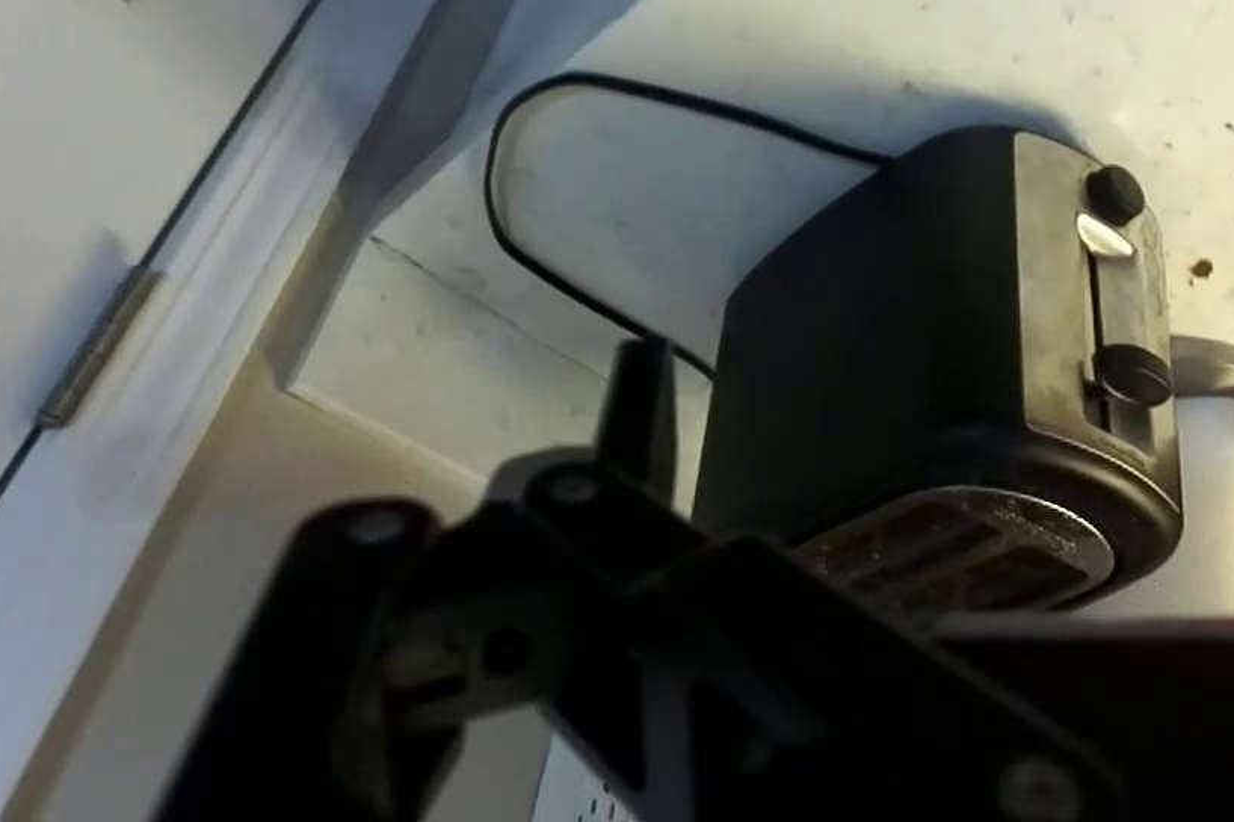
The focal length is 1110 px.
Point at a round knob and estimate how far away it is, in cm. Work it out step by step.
Position in the image: (1133, 373)
Edges: (1093, 360), (1170, 386)
Apparent span = √((1170 - 1093)² + (386 - 360)²) = 81 px
Real span ≈ 3.3 cm
Distance = focal length · real span / apparent span = 1110 · 3.3 / 81 = 45.2 cm
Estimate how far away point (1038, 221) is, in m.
0.482
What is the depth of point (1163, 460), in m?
0.451
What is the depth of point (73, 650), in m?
0.496
